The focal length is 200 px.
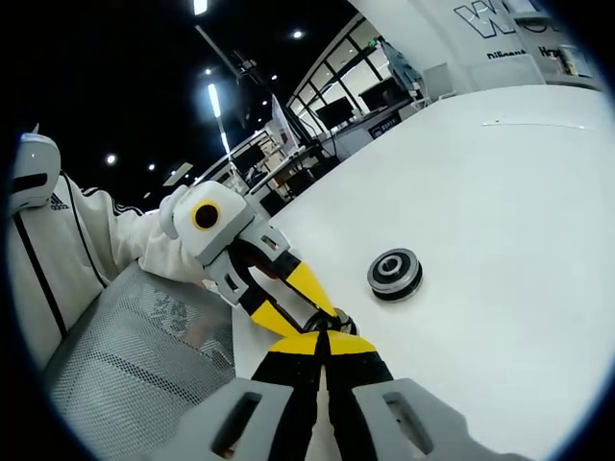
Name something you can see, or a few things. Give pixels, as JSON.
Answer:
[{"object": "mesh chair", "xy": [125, 355]}]

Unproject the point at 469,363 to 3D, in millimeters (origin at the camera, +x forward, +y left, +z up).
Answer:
(70, -83, -69)

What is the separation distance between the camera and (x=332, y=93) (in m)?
3.992

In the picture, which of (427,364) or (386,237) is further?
(386,237)

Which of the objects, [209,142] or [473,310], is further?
[209,142]

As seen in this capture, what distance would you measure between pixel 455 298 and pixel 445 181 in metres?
0.169

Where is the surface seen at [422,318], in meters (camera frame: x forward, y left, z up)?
(0.114, -0.070, -0.055)

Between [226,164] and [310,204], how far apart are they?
604.5 cm

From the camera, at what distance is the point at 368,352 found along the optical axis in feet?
0.252

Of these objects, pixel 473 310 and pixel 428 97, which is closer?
pixel 473 310

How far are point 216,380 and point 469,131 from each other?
57.6 cm

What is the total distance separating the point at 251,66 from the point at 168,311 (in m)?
0.936

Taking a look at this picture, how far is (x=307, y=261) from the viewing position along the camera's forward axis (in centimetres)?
27.1

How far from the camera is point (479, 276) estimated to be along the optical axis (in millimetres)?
106

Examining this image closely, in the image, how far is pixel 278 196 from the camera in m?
4.079

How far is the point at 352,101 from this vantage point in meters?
3.780

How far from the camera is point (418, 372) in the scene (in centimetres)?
8.7

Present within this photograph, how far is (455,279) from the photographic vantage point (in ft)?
0.389
